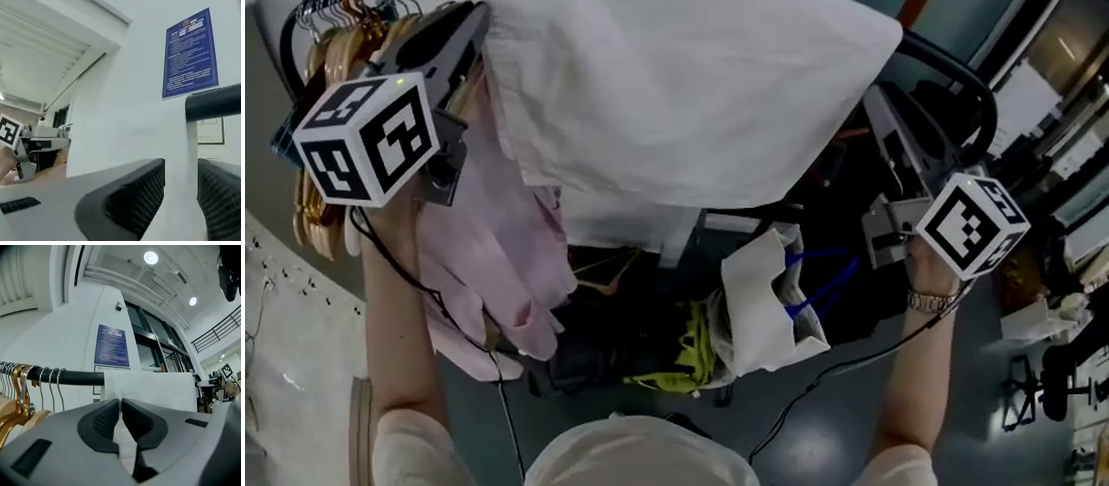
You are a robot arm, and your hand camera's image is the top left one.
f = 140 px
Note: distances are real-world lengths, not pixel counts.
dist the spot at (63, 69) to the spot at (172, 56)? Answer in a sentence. The distance of the spot at (63, 69) from the spot at (172, 56) is about 248.9 centimeters.
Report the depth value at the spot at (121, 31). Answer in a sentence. The camera is separated from the spot at (121, 31) by 131.2 centimeters.
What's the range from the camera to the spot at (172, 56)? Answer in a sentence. Seen from the camera, the spot at (172, 56) lies at a depth of 67.6 centimeters.
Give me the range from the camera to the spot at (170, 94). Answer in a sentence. The camera's distance to the spot at (170, 94) comes out to 65.2 centimeters.
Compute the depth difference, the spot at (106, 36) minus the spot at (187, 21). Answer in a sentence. Relative to the spot at (187, 21), the spot at (106, 36) is further back by 61.7 centimeters.
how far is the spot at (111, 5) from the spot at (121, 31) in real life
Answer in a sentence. distance from the spot at (121, 31) to the spot at (111, 5) is roughly 27.1 centimeters
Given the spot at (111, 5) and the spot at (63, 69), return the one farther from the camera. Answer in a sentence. Comparing how far the spot at (111, 5) and the spot at (63, 69) are from the camera, the farther is the spot at (63, 69).
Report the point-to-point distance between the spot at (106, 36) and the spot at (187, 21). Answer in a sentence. The distance of the spot at (106, 36) from the spot at (187, 21) is about 81.8 centimeters.
